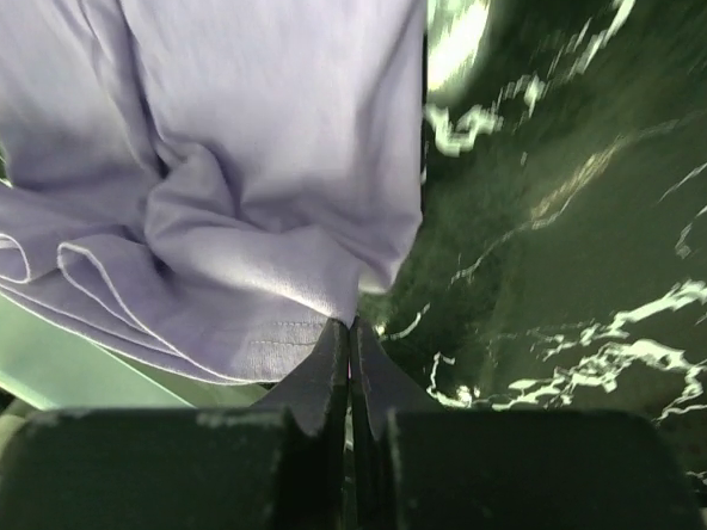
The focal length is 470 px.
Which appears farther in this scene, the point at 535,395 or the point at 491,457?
the point at 535,395

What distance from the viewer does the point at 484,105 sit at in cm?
15.6

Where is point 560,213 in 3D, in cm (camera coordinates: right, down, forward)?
(7.7, -1.9, 17.3)

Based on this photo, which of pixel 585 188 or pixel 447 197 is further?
pixel 447 197

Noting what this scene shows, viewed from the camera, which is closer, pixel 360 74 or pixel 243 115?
pixel 360 74

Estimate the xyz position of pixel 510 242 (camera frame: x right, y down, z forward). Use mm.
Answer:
(64, -9, 190)

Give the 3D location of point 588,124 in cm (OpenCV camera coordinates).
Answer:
(7.5, -4.5, 14.8)

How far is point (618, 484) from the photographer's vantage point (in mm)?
31

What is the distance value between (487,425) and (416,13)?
0.466ft

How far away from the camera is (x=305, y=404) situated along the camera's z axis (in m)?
0.080

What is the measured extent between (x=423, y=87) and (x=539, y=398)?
0.591 feet

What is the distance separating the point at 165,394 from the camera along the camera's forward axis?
1.521ft

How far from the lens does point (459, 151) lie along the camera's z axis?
0.171 meters

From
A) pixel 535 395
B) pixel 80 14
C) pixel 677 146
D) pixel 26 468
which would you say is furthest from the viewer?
pixel 535 395

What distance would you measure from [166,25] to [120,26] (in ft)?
0.080

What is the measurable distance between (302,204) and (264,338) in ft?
0.200

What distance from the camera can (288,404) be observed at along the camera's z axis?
3.17 inches

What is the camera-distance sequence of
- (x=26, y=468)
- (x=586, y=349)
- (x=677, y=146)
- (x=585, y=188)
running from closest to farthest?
1. (x=26, y=468)
2. (x=677, y=146)
3. (x=585, y=188)
4. (x=586, y=349)

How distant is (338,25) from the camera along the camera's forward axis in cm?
15.1

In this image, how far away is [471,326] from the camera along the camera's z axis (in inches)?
9.21

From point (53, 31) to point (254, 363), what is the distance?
164 millimetres

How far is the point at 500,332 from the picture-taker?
229 millimetres

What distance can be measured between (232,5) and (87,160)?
0.375 ft
